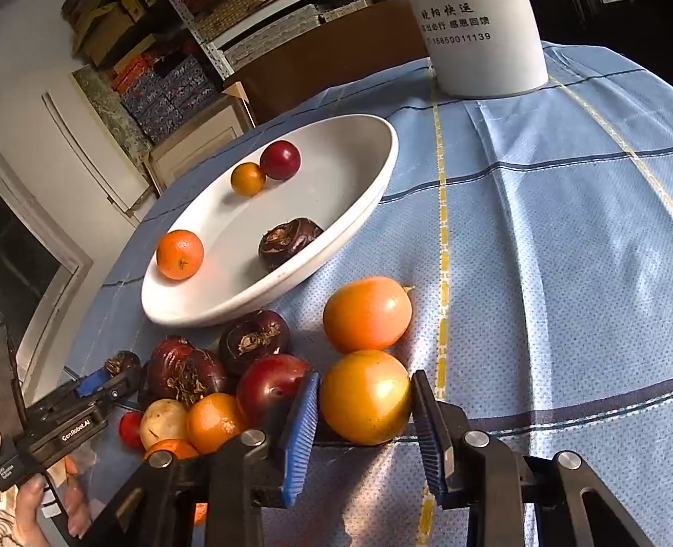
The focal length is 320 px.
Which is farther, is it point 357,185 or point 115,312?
point 115,312

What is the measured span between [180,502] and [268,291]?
0.378ft

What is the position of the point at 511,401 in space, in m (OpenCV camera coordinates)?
(0.067, 0.049, 0.102)

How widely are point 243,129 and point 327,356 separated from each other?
3.927ft

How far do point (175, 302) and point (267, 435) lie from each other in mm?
201

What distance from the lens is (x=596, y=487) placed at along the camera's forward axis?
0.137 ft

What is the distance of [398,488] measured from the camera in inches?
3.94

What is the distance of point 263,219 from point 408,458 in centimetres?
23.1

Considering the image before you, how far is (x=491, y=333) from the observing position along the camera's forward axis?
0.408ft

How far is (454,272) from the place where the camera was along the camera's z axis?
0.155 meters

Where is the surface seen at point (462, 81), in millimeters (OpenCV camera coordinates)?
(131, -216, 281)

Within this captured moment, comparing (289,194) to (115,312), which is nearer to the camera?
(289,194)

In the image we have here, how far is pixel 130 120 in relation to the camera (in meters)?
1.235

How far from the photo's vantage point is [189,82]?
1.111 metres

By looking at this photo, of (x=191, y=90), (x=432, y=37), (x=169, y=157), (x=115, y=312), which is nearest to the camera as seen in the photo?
(x=432, y=37)

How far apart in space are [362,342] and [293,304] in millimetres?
75

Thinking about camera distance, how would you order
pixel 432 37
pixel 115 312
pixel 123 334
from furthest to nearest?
1. pixel 115 312
2. pixel 123 334
3. pixel 432 37

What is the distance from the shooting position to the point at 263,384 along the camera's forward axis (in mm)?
121

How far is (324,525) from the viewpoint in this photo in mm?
100

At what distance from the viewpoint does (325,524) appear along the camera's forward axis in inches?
3.95

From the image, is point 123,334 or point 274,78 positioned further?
point 274,78

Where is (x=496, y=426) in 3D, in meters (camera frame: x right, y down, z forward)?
(0.060, 0.058, 0.099)

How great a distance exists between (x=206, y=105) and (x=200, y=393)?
135.5 cm
